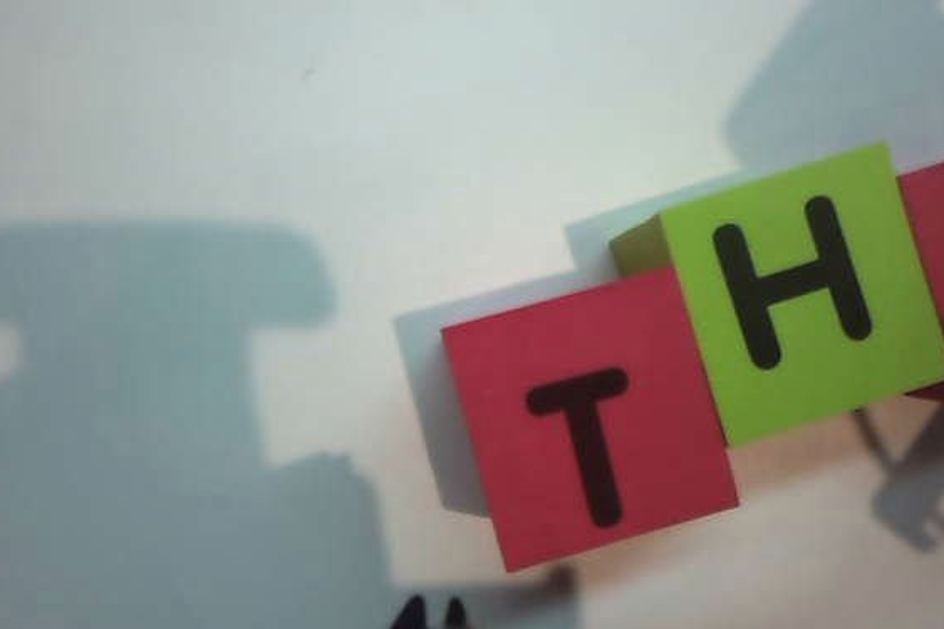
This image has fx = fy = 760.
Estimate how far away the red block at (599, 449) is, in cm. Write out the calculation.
Physical span ~ 5.0 cm
Edge pixels: (558, 298), (624, 538)
Span in the image = sqrt((624 - 558)**2 + (538 - 298)**2) = 249 px
Depth = focal length * physical span / span in the image = 760 * 5.0 / 249 = 15.3 cm
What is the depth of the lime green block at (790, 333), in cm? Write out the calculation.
Physical span ~ 5.1 cm
Edge pixels: (744, 183), (817, 419)
Span in the image = sqrt((817 - 744)**2 + (419 - 183)**2) = 247 px
Depth = focal length * physical span / span in the image = 760 * 5.1 / 247 = 15.7 cm
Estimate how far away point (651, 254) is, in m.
0.17
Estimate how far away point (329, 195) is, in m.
0.20
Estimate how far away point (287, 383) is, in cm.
19.9
